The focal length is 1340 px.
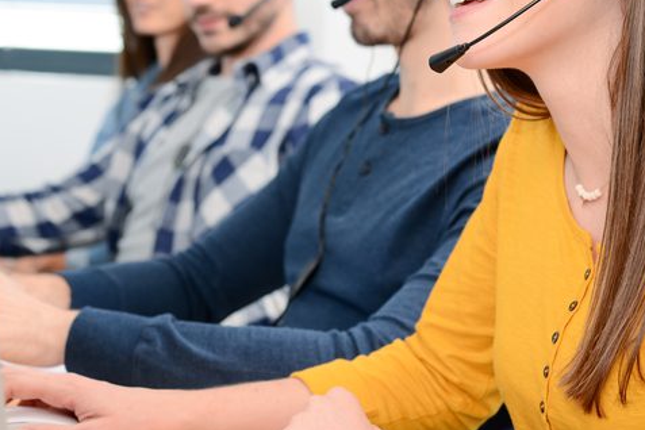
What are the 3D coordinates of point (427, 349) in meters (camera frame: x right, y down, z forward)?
(0.10, 0.12, 1.27)

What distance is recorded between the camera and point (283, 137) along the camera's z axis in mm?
2323

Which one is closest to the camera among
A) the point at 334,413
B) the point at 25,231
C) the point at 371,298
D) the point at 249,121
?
the point at 334,413

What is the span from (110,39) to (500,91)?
2427mm

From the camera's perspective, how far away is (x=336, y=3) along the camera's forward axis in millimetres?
1813

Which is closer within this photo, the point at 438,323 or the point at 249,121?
the point at 438,323

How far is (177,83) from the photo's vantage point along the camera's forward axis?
288 cm

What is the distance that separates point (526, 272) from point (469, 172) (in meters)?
0.35

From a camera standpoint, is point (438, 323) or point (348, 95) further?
point (348, 95)

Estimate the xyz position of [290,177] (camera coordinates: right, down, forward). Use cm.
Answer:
(-4, -5, 181)

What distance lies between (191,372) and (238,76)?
1285 millimetres

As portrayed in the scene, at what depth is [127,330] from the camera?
4.35ft

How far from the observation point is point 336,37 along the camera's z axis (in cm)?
293

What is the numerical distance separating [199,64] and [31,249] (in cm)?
54

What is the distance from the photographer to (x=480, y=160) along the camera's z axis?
4.94 ft

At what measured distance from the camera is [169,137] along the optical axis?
270 centimetres

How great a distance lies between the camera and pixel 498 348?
120cm

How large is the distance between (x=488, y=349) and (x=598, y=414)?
222 millimetres

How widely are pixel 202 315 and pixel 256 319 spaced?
421 mm

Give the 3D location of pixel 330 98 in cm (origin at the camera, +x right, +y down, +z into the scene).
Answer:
(1, -20, 235)

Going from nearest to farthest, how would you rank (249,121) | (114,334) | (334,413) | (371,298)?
1. (334,413)
2. (114,334)
3. (371,298)
4. (249,121)

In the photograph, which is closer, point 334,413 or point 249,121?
point 334,413

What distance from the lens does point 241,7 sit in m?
2.58
